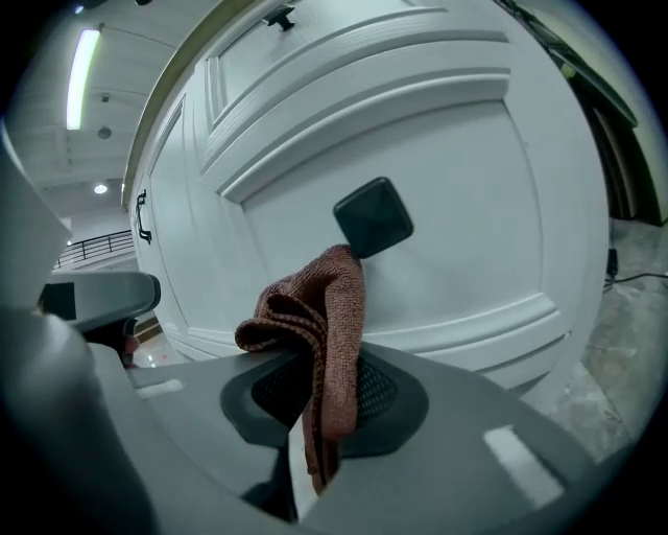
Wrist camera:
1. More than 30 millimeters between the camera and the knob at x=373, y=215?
yes
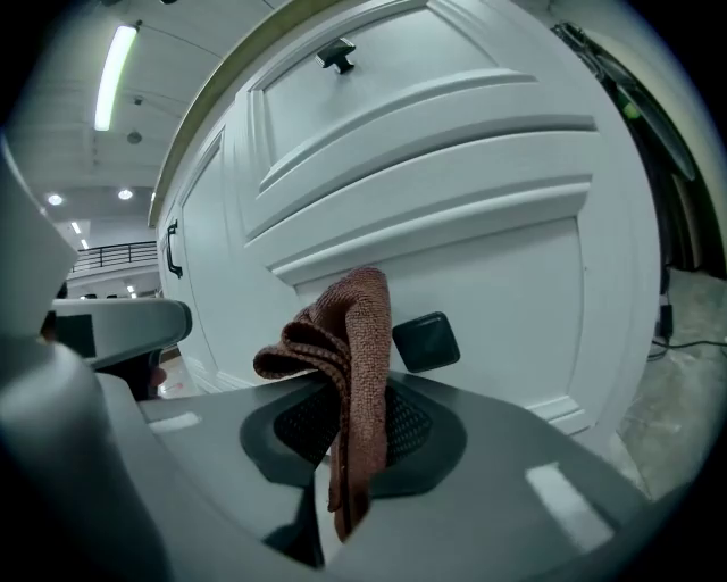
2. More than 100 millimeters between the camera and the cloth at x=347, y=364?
no
